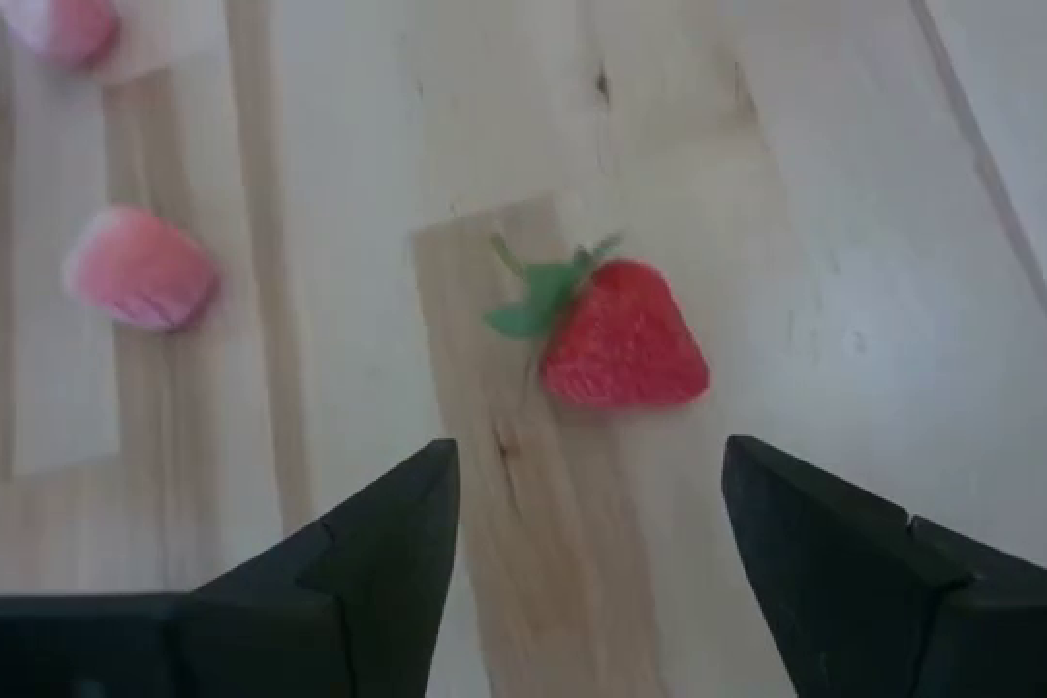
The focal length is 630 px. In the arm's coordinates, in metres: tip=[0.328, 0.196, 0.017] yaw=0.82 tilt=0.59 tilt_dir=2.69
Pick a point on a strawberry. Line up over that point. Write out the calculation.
Strawberry: at (619, 348)
Spot straight below the gripper: (610, 464)
Gap right in the picture ≈ 0.004 m
Gap up in the picture ≈ 0.020 m
Picture right, in the arm's axes = (cos(yaw), sin(yaw)) = (cos(0.82), sin(0.82)) = (0.682, 0.731)
Picture up, in the arm's axes = (-sin(yaw), cos(yaw)) = (-0.731, 0.682)
Move = gap right * picture right + gap up * picture up = 0.004 * (0.682, 0.731) + 0.020 * (-0.731, 0.682) = (-0.012, 0.017) m
Goal = tip + move = (0.328, 0.196) + (-0.012, 0.017) = (0.316, 0.213) m
Distance to move = sqrt((-0.012)^2 + 0.017^2) = 0.021 m
Already lined up (within 0.02 m)? 0.021 >= 0.02, so no
